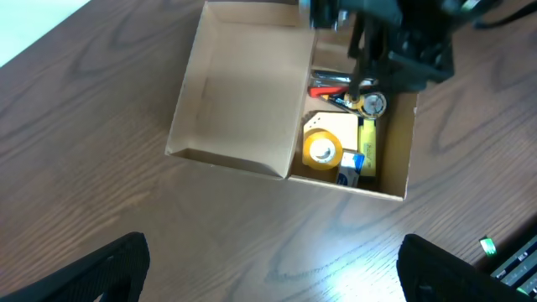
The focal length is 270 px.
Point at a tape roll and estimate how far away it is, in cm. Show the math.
Location: (323, 149)
Edge pixels: (303, 150), (342, 150)
Apparent size = 342 − 303 = 39 px
Real size ≈ 5.6 cm
Distance = focal length × real size ÷ apparent size = 270 × 5.6 ÷ 39 = 38.8 cm
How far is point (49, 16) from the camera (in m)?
0.472
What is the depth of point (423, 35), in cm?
20.5
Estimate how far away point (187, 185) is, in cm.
42.6
